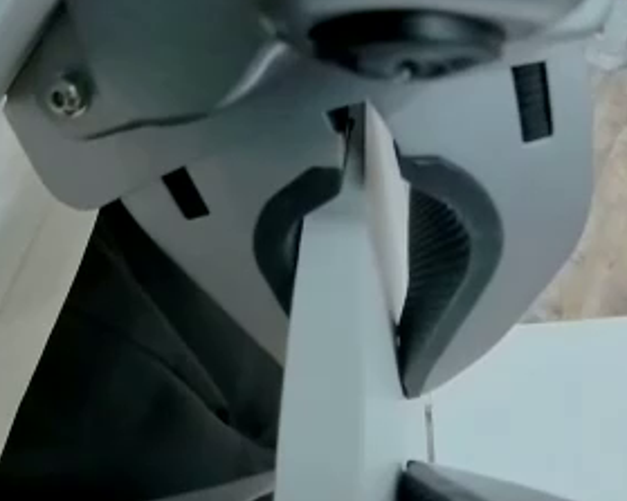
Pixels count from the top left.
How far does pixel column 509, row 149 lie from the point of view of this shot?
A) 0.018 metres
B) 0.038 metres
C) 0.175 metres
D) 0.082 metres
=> D
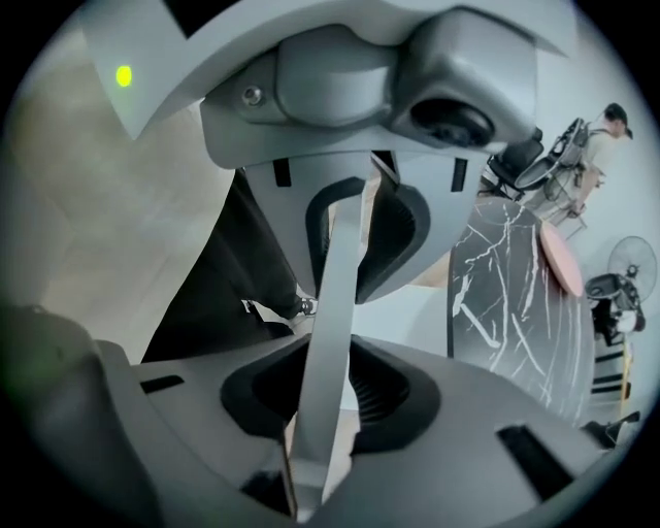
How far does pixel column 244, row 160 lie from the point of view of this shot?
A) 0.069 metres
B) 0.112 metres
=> A
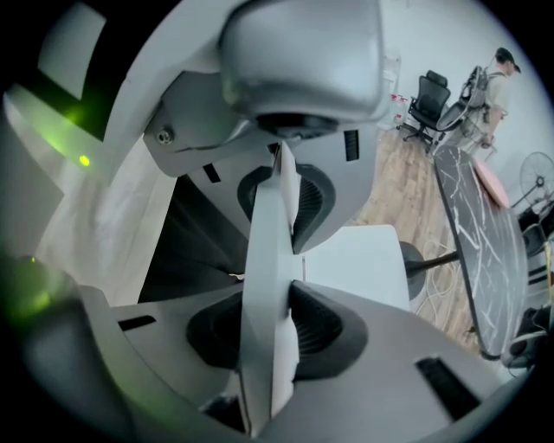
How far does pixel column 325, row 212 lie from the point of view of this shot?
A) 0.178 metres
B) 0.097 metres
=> B
